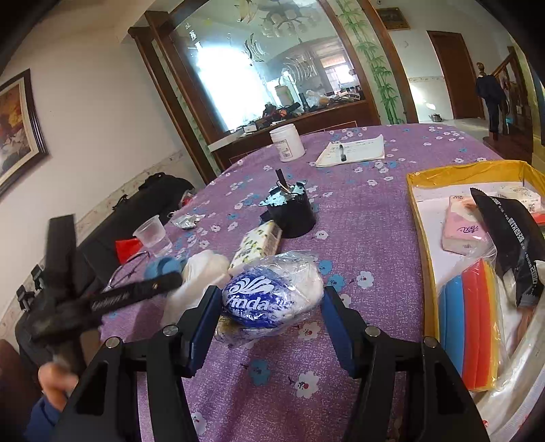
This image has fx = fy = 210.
Prompt: How far into the scene is the spot at (x=325, y=147), counting from the camera?
(A) 383.4 cm
(B) 111.2 cm
(C) 59.9 cm
(D) 206.5 cm
Response: C

Prompt: I'd like to know how much farther the spot at (x=292, y=176) is than the spot at (x=406, y=251) from where the camera is.
(A) 9.7 cm
(B) 5.4 cm
(C) 31.4 cm
(D) 17.5 cm
Response: C

Prompt: From this vantage point, how far off is the spot at (x=377, y=218)?
(A) 13.4 cm
(B) 7.3 cm
(C) 24.6 cm
Response: C

Prompt: In this photo, does the spot at (x=424, y=303) lie less than 20 cm from the point the shot was taken from?
(A) Yes
(B) No
Response: A

